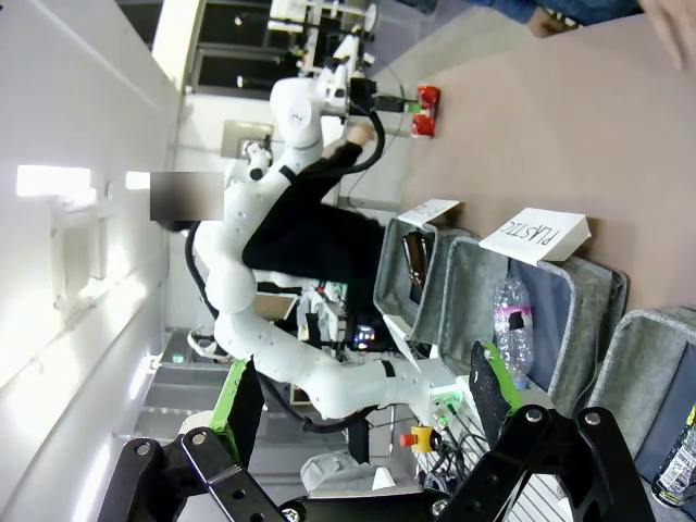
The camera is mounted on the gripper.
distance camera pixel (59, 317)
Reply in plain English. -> Its depth is about 83.6 inches.
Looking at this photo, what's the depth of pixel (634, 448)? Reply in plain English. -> Its depth is about 12.8 inches.
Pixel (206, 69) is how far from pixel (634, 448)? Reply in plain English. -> It comes to 233.7 inches.
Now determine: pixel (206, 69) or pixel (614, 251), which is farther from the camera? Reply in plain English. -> I think pixel (206, 69).
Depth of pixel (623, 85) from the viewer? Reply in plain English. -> Somewhere near 14.3 inches.
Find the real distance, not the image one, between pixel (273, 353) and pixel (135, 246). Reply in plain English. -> 144.1 inches
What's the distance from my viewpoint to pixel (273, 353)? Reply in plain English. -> 33.3 inches, roughly.
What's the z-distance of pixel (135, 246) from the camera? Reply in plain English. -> I'd estimate 148.8 inches.
